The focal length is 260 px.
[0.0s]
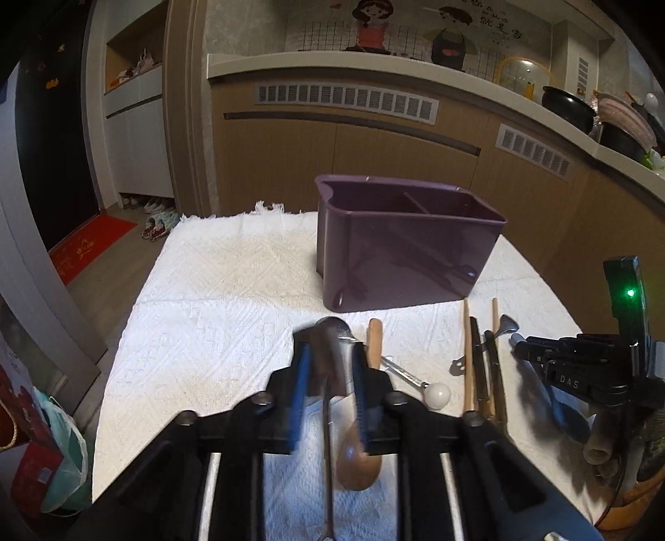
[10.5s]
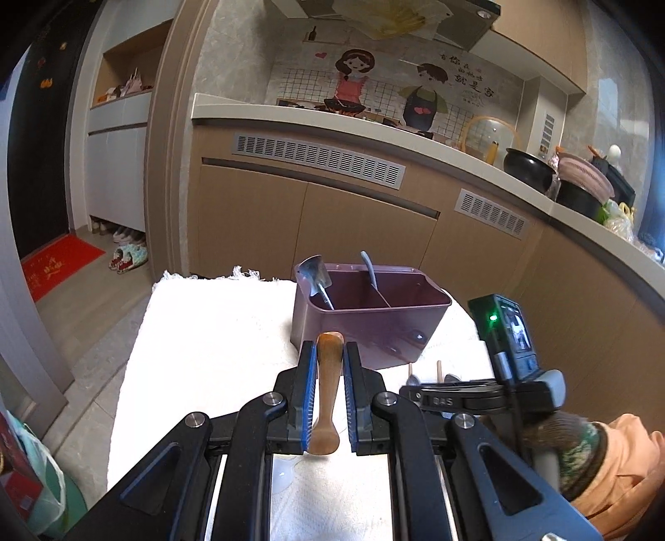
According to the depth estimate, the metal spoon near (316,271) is 285 millimeters from the camera.
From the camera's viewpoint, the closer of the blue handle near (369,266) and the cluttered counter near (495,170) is the blue handle.
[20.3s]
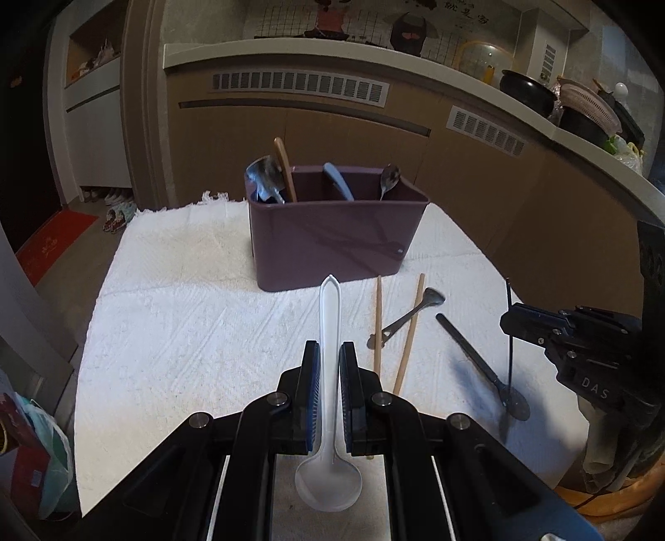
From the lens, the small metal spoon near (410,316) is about 275 millimeters away.
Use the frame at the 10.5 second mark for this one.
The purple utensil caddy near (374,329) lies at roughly 270 millimeters from the camera.
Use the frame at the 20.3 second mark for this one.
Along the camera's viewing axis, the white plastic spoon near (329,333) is 136 millimeters out.
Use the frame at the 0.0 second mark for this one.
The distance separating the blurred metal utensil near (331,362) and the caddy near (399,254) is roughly 127 millimeters.
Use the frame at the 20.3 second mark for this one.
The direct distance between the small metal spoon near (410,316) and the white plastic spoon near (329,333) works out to 165 millimeters.
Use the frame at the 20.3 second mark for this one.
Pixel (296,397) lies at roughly 82 millimeters from the camera.
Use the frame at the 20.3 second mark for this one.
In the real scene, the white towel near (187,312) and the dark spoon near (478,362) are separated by 319 millimeters, point to point.
